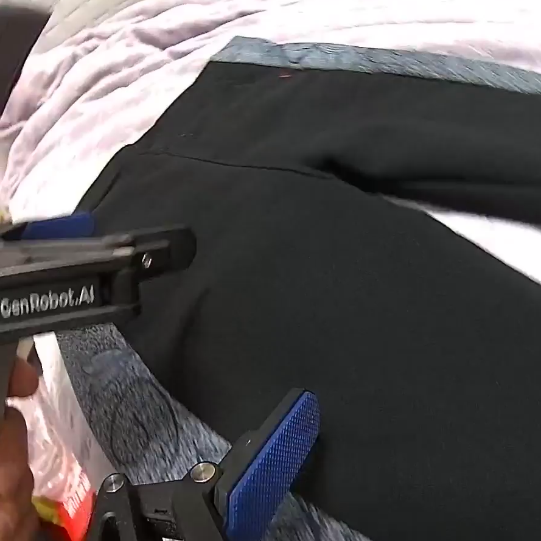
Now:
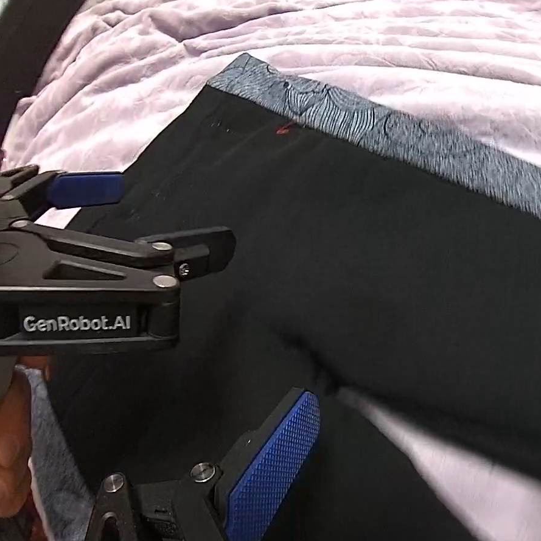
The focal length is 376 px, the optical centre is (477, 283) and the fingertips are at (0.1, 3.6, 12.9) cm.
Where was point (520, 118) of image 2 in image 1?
[468, 42]
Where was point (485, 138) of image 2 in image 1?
[444, 53]
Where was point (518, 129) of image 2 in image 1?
[467, 49]
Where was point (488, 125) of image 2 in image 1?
[444, 49]
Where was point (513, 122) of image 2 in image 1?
[463, 45]
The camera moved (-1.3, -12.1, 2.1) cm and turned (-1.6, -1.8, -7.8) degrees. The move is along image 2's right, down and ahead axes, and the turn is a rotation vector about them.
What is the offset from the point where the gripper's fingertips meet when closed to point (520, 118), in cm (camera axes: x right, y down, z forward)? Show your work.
Same point in image 1: (468, 42)
Lens distortion: too large to triangulate
Depth by eye ≈ 30.9 cm
Right of the camera ≈ 3.9 cm
Down from the camera ≈ -14.6 cm
Offset = (right, down, depth) - fingertips = (3.9, -14.6, 30.9) - (0.1, 3.6, 12.9) = (3.8, -18.2, 18.0) cm
Between the fingers? no
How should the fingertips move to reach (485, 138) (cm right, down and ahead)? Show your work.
Same point in image 1: (444, 53)
Lens distortion: too large to triangulate
Depth by eye ≈ 31.7 cm
Right of the camera ≈ 0.8 cm
Down from the camera ≈ -13.0 cm
Offset = (right, down, depth) - fingertips = (0.8, -13.0, 31.7) - (0.1, 3.6, 12.9) = (0.7, -16.6, 18.8) cm
Between the fingers? no
